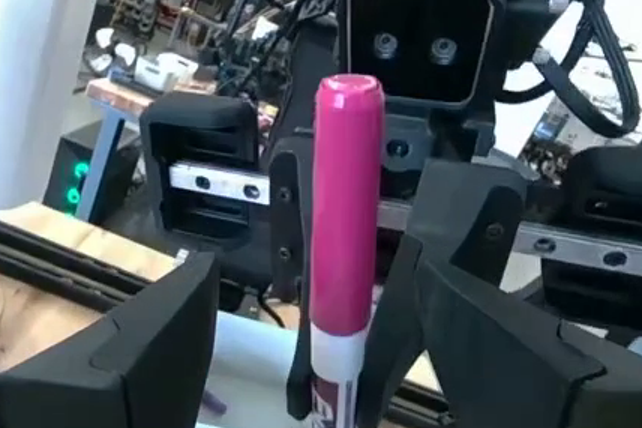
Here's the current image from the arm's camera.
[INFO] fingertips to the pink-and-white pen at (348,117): 4 cm.
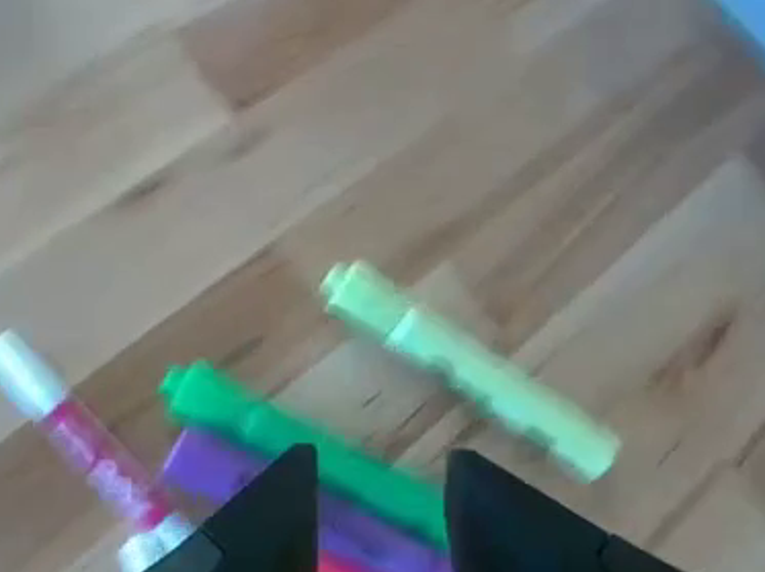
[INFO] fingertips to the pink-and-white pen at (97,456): 13 cm.
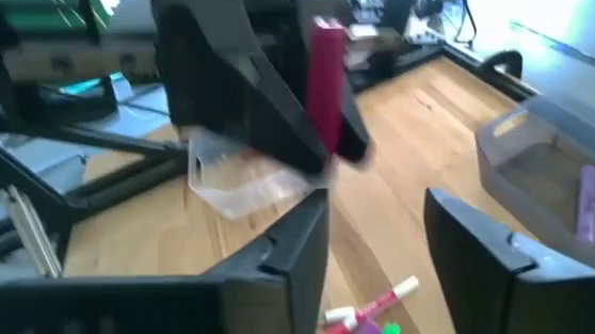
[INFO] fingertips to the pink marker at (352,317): 30 cm.
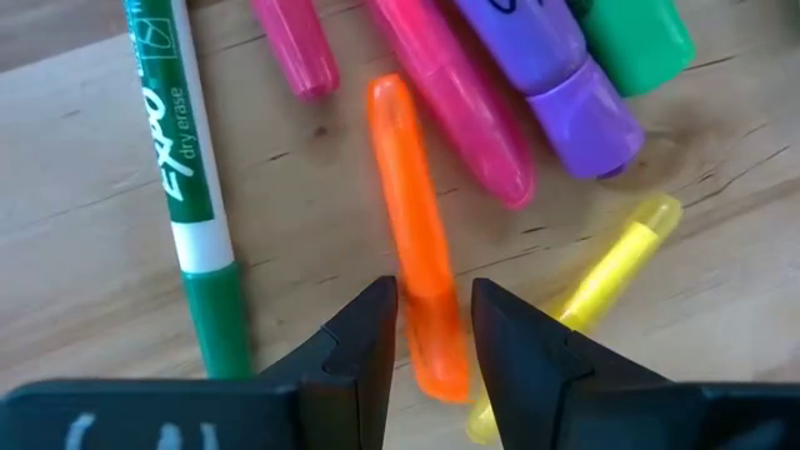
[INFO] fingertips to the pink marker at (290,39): 7 cm.
